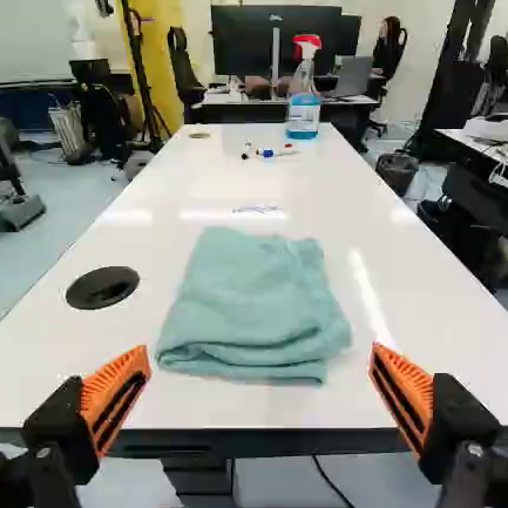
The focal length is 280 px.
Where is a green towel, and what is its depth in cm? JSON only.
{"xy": [257, 303], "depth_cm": 28.9}
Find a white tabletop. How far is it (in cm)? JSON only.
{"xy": [151, 402], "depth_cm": 21.0}
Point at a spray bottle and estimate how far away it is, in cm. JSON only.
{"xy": [304, 97], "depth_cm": 83.5}
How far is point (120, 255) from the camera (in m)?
0.368
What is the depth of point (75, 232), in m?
2.044
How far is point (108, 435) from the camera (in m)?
0.135
